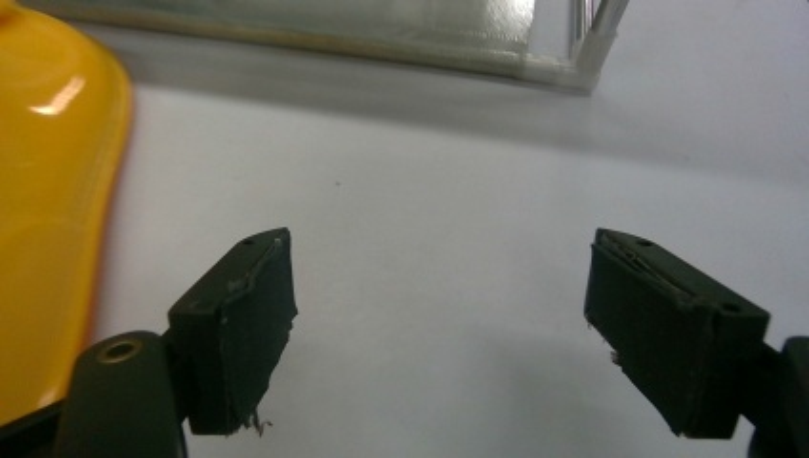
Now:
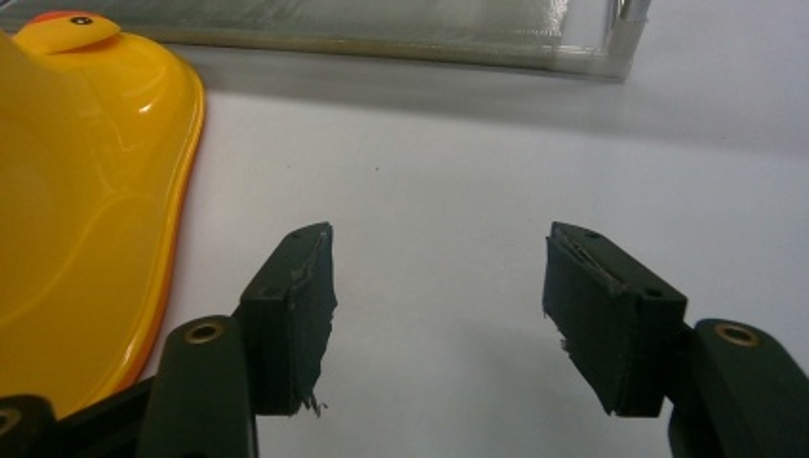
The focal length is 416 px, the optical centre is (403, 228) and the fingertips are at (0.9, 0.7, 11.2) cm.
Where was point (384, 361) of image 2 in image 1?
[358, 373]
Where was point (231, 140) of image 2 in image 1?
[165, 142]
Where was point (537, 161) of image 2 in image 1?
[509, 174]
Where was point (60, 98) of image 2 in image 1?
out of view
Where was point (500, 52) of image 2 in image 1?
[467, 57]
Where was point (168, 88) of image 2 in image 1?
[84, 80]
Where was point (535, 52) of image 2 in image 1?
[502, 59]
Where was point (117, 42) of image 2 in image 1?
[18, 23]
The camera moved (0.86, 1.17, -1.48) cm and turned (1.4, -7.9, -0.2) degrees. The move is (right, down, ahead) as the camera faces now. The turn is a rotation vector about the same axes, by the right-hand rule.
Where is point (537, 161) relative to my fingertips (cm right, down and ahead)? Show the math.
Same point in image 1: (509, 174)
Lens distortion: small
Corrected for the turn = (509, 174) rotated by (-1.4, 7.9, 0.2) degrees = (572, 183)
Shift in x = 572 - 537 = 35 px
Pixels from centre = 572 - 403 = 169 px
Depth = (focal length × move right - pixels from centre × move ahead) / shift = (416 × 0.86 - 169 × (-1.48)) / 35 = (357.76 - (-250.12)) / 35 = 607.88 / 35 = 17.4 cm
Right of the camera = (x - centre x) × depth / focal length = (537 - 403) × 17.4 / 416 = 5.6 cm
Down from the camera = (y - centre y) × depth / focal length = (161 - 228) × 17.4 / 416 = -2.8 cm
From the fingertips = (right, down, depth) - fingertips = (5.6, -2.8, 17.4) - (0.9, 0.7, 11.2) = (4.7, -3.5, 6.2) cm
If I closed now, would that point be between the fingertips? no
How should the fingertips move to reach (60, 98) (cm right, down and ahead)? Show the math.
Same point in image 1: out of view, so can't triangulate
Estimated depth ≈ 18.0 cm
Right of the camera ≈ -15.0 cm
Down from the camera ≈ -5.7 cm
From the fingertips = (right, down, depth) - fingertips = (-15.0, -5.7, 18.0) - (0.9, 0.7, 11.2) = (-15.9, -6.4, 6.8) cm
If I closed now, would that point be between the fingertips? no
